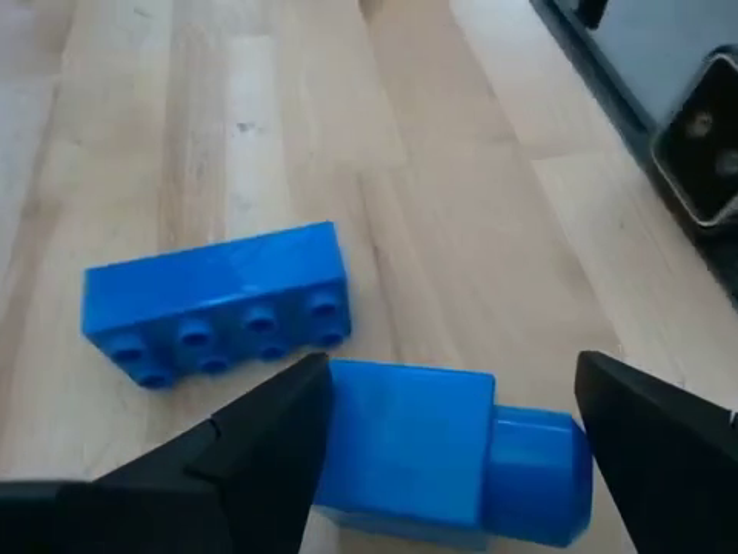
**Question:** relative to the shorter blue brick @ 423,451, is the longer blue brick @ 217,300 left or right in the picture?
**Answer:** Left

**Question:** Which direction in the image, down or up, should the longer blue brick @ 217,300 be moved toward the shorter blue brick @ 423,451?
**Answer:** Down

